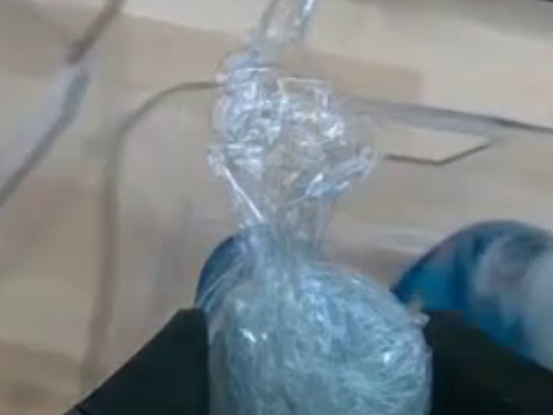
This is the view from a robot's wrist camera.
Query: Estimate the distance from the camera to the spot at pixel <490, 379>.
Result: approximately 0.083 m
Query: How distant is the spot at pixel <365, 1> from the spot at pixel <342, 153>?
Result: approximately 0.261 m
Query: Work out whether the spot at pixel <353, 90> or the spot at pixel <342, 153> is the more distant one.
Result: the spot at pixel <353, 90>
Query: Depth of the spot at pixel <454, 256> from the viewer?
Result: approximately 0.248 m
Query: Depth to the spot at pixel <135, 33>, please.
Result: approximately 0.354 m
